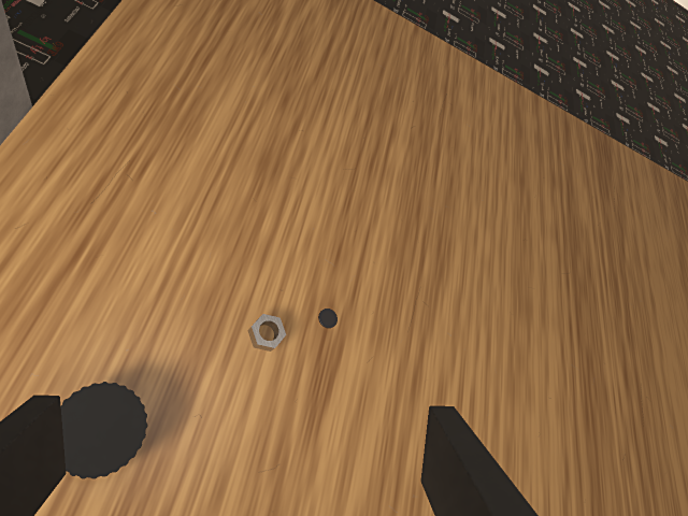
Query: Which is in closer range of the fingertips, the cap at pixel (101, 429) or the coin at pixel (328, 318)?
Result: The cap
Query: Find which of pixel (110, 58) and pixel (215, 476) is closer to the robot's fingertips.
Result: Pixel (215, 476)
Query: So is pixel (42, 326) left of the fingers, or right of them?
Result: Left
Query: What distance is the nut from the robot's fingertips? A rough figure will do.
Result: Roughly 0.24 m
